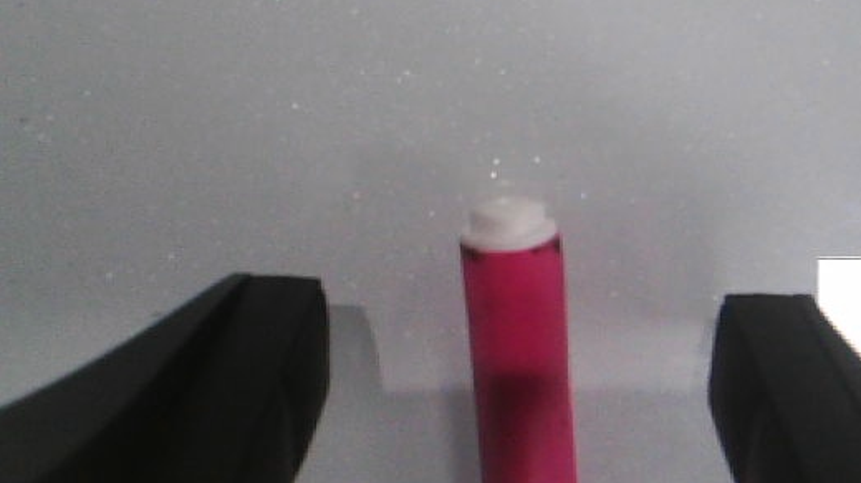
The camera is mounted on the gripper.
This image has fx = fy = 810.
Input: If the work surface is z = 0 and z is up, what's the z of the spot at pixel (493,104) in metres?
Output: around 0.000 metres
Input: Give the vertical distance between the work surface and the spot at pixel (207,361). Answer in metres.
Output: around 0.046 metres
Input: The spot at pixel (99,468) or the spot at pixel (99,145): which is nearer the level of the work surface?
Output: the spot at pixel (99,145)
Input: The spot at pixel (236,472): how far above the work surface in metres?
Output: around 0.064 metres
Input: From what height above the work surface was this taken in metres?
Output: around 0.135 metres
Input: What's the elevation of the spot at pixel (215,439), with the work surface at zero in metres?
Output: around 0.059 metres
